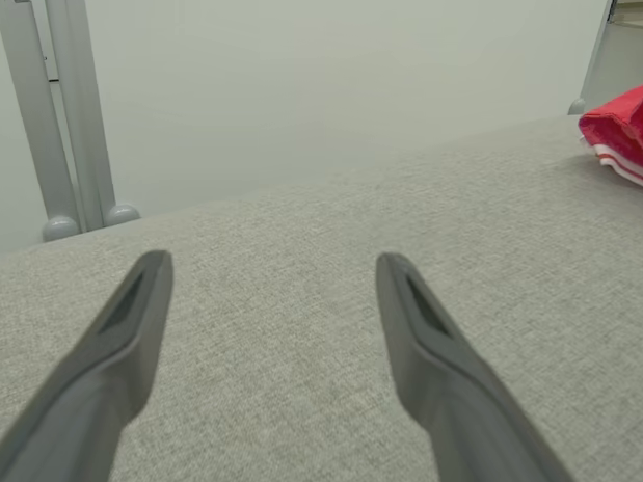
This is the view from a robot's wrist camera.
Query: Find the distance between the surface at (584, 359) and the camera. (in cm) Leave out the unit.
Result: 20.0
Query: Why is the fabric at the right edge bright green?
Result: It isn't green; the fabric there is red with some white.
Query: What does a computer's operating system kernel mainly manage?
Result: Hardware resources and running programs
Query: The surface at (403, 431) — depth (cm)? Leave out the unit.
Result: 16.3
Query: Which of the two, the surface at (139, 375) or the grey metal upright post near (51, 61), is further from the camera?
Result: grey metal upright post near (51, 61)
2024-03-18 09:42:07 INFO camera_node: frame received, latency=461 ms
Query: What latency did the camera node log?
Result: The camera node logged a latency of 461 ms.
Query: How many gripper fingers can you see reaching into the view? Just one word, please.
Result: Two
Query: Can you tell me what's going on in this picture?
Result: A gripper with two grey fingers is held over a speckled grey surface, with pale panels and metal posts behind it and a red piece of fabric with white stripes at the right edge.
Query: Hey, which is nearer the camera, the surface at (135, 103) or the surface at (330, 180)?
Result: surface at (330, 180)
